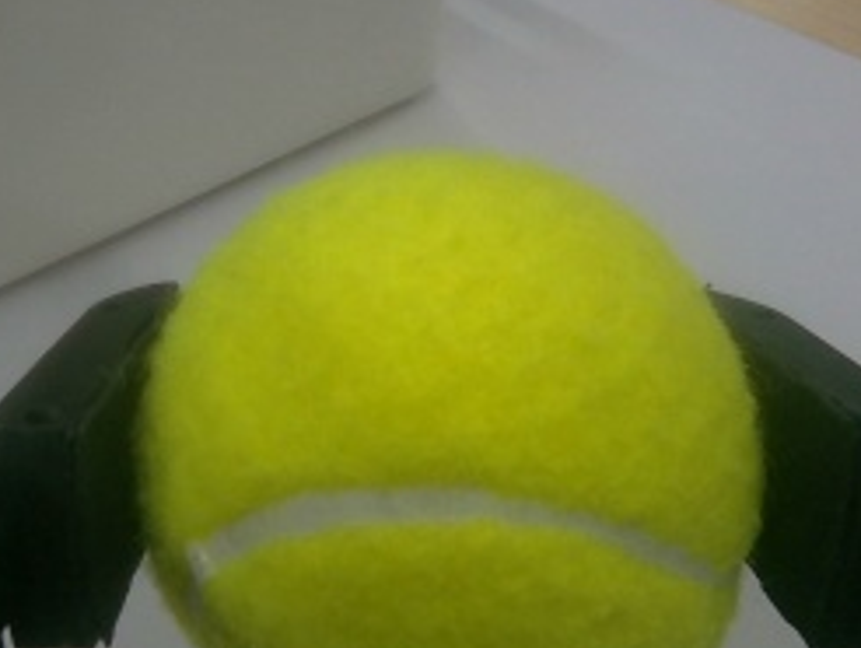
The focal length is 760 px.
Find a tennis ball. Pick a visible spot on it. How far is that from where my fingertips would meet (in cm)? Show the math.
Where the fingertips would meet: at (416, 324), depth ≈ 11.2 cm
Tennis ball: at (453, 443), depth ≈ 6.3 cm
Forward = object depth − fingertip depth = 6.3 − 11.2 = -4.9 cm
Right of the fingertips ≈ -0.1 cm
Down from the fingertips ≈ 0.7 cm
Straight-line distance = √(forward² + right² + down²) = √((-4.9)² + (-0.1)² + 0.7²) = 5.0 cm
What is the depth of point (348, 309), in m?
0.067
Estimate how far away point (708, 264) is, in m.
0.224
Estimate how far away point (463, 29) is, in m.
0.326
